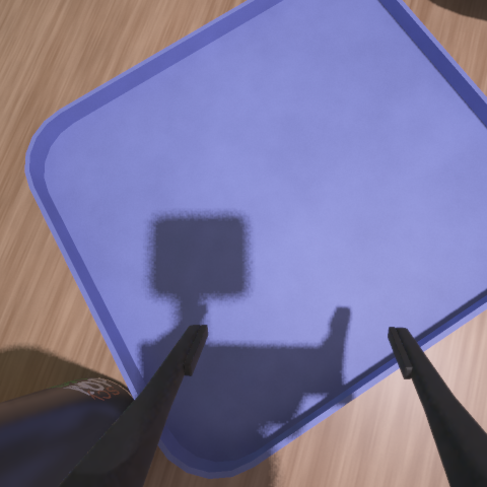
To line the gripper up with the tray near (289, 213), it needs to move 0.5 cm to the left.
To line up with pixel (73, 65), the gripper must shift left.
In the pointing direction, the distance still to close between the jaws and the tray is 7.8 cm.
